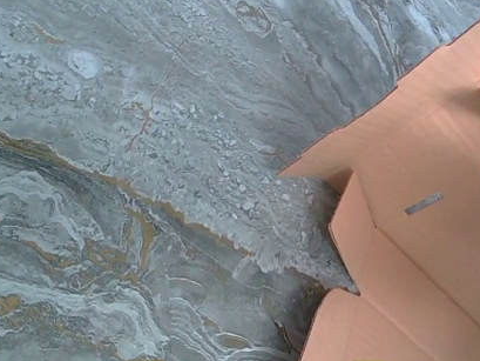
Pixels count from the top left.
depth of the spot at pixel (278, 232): 20.2 centimeters
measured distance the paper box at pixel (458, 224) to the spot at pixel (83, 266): 18.3 centimeters
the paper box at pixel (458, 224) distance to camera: 23.1 centimeters
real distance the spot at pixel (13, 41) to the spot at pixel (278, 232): 12.3 centimeters
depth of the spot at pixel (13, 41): 15.3 centimeters
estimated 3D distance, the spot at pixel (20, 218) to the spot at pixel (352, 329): 15.1 centimeters
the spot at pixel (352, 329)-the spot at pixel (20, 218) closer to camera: the spot at pixel (20, 218)
